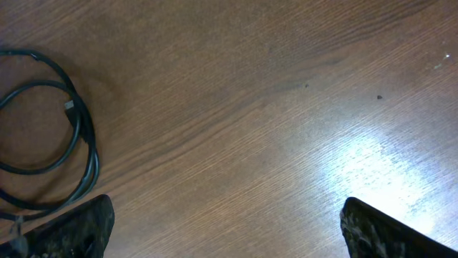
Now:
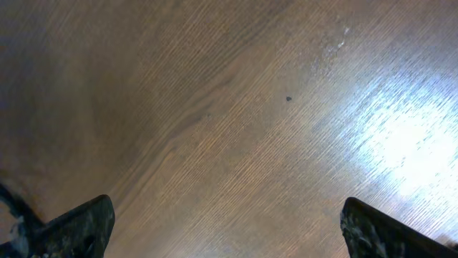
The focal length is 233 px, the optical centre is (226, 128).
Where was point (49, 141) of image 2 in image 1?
[139, 54]
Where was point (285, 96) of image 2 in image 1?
[378, 94]
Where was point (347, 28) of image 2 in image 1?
[447, 54]
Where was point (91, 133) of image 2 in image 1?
[186, 62]
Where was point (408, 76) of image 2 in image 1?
out of view
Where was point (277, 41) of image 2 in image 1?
[388, 44]
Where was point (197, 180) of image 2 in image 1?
[271, 145]
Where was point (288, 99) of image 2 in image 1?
[378, 97]
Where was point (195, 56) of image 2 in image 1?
[315, 28]
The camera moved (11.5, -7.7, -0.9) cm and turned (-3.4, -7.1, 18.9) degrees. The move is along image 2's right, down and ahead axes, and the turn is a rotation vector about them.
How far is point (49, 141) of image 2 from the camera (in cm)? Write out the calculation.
In image 1: (139, 54)
Lens distortion: small
With the camera's turn undone = (139, 54) rotated by (3.4, 7.1, -18.9) degrees = (148, 69)
Disparity in x = 148 - 49 = 99 px
Pixels from centre = 148 - 226 = -78 px
Depth = (focal length · move right - pixels from centre · move ahead) / disparity = (233 · 11.5 - (-78) · (-0.9)) / 99 = (2679.5 - 70.2) / 99 = 2609.3 / 99 = 26.4 cm
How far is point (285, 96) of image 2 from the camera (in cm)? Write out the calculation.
In image 1: (378, 94)
Lens distortion: small
With the camera's turn undone = (378, 94) rotated by (3.4, 7.1, -18.9) degrees = (401, 18)
Disparity in x = 401 - 285 = 116 px
Pixels from centre = 401 - 226 = 175 px
Depth = (focal length · move right - pixels from centre · move ahead) / disparity = (233 · 11.5 - 175 · (-0.9)) / 116 = (2679.5 - (-157.5)) / 116 = 2837 / 116 = 24.5 cm
